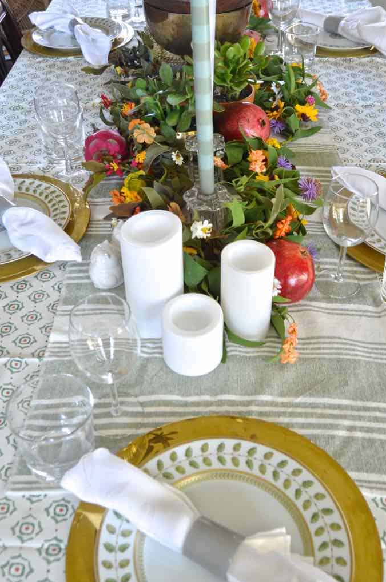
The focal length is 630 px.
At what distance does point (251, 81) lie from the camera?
1.11m

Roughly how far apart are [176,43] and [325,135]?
1.09 feet

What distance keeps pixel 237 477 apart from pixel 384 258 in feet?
1.42

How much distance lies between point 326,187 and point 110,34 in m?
0.81

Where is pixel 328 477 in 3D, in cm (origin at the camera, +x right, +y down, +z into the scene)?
(13, 18, 62)

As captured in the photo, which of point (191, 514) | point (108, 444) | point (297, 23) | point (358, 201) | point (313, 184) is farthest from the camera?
point (297, 23)

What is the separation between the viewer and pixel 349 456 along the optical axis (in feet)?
2.16

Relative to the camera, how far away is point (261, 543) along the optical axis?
0.53m

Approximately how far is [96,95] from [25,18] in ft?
6.12

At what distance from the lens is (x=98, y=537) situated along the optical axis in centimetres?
58

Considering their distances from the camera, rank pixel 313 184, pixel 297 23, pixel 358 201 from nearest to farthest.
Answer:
1. pixel 358 201
2. pixel 313 184
3. pixel 297 23

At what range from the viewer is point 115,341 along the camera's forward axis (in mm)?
703

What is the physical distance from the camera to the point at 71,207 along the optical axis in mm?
1016

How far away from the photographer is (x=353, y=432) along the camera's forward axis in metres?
0.68

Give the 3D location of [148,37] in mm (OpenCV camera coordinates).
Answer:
(-91, -524, 1294)

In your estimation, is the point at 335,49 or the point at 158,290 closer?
the point at 158,290

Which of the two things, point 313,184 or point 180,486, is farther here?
point 313,184

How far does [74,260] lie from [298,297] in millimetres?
329

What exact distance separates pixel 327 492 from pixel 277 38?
124 cm

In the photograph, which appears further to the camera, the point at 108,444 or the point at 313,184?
the point at 313,184

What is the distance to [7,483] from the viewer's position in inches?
25.6

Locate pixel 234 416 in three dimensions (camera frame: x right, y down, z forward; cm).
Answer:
(5, 14, 68)

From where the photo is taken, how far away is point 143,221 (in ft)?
2.49
